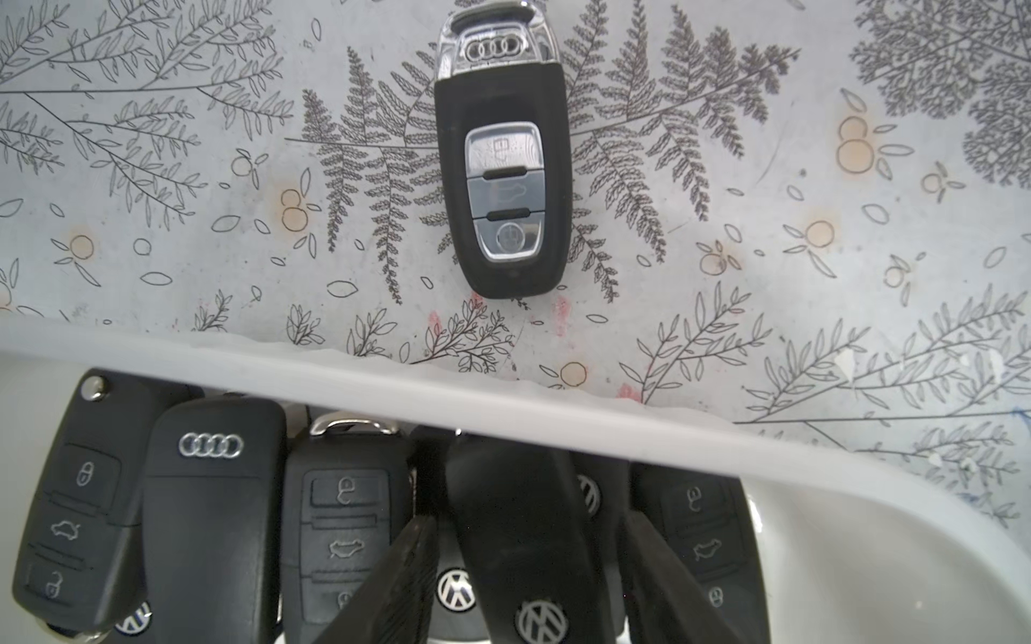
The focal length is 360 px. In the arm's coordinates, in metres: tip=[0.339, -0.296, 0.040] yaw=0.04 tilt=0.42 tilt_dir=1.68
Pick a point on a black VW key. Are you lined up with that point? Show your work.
Black VW key: at (530, 563)
Where the gripper would land: (522, 529)
Gap right in the image ≈ 0.003 m
Gap up in the image ≈ -0.001 m
Image right, in the arm's axes = (cos(yaw), sin(yaw)) = (cos(0.04), sin(0.04)) = (0.999, 0.040)
Image up, in the arm's axes = (-sin(yaw), cos(yaw)) = (-0.040, 0.999)
Move = gap right · image right + gap up · image up = 0.003 · (0.999, 0.040) + (-0.001) · (-0.040, 0.999) = (0.003, -0.001) m
New position = tip + move = (0.339, -0.296) + (0.003, -0.001) = (0.342, -0.297) m
Length of the move = √(0.003² + (-0.001)²) = 0.003 m
Lined up (within 0.02 m)? 0.003 < 0.02, so yes
